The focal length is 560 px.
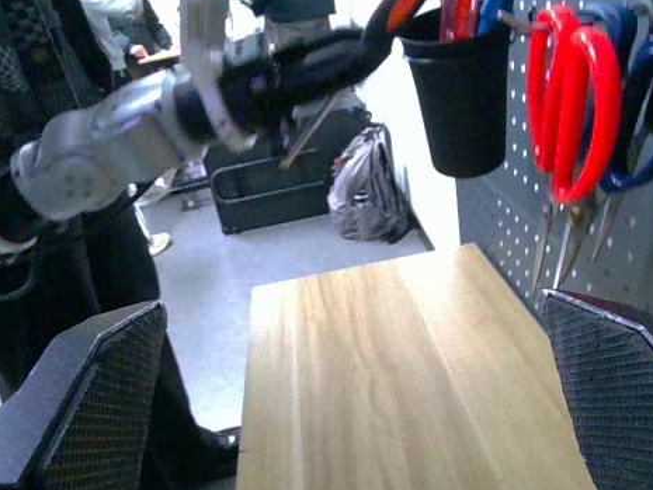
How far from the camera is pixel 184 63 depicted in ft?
1.081

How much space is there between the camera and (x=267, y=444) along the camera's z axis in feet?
1.506

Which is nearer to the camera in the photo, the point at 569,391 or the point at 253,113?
the point at 569,391

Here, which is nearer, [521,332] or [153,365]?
[153,365]

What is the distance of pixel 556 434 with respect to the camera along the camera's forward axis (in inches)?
15.82

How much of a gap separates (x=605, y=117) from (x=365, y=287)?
435 millimetres

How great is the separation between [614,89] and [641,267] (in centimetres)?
16.7

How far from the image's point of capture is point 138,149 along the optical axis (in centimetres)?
36.0

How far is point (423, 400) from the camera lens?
46.4 centimetres

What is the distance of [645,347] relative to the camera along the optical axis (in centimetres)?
7.5

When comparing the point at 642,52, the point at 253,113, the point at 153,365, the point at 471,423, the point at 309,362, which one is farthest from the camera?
the point at 309,362

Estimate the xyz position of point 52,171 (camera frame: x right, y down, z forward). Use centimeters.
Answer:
(-18.3, -4.9, 36.4)

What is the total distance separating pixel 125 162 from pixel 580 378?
332 mm

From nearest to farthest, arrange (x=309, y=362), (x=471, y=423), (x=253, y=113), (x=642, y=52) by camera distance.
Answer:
(x=642, y=52), (x=253, y=113), (x=471, y=423), (x=309, y=362)

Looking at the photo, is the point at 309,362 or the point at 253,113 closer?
the point at 253,113

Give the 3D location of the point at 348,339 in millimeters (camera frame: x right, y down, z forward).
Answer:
(23, 98, 573)

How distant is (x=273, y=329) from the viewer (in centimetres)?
62.1

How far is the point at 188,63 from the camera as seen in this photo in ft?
1.073

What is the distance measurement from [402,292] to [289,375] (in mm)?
169

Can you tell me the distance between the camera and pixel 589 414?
0.294ft

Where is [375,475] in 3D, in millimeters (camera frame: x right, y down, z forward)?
(36, 171, 403)

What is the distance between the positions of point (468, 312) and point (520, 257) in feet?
0.261

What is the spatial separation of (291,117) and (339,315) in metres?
0.306
